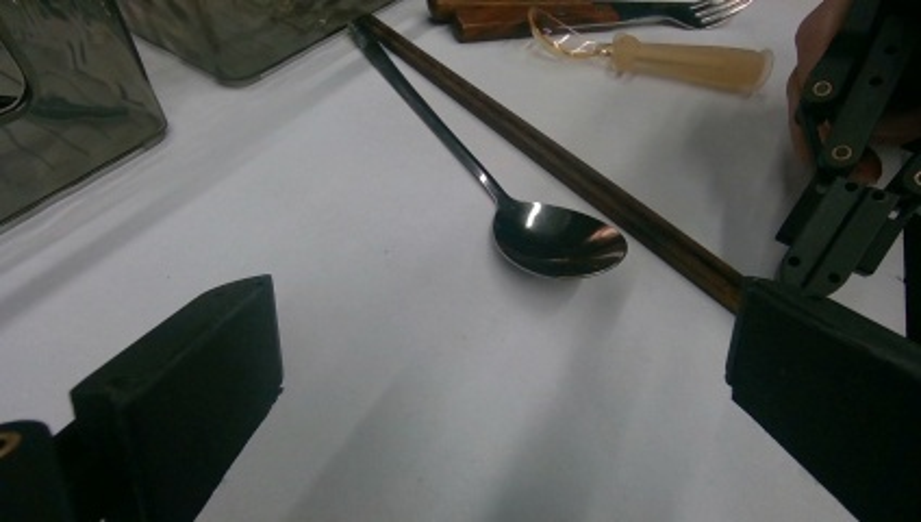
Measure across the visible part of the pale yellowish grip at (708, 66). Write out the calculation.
True size ≈ 8.3 cm
Edge pixels: (610, 55), (770, 73)
Size in the image = √((770 − 610)² + (73 − 55)²) = 161 px
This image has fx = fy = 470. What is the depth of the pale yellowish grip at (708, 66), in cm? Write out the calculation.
Depth = focal length × true size / size in the image = 470 × 8.3 / 161 = 24.2 cm
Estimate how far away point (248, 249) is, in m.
0.153
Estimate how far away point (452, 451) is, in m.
0.124
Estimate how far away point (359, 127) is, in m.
0.196
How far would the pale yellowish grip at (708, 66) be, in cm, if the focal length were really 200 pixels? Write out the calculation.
Depth = focal length × true size / size in the image = 200 × 8.3 / 161 = 10.3 cm
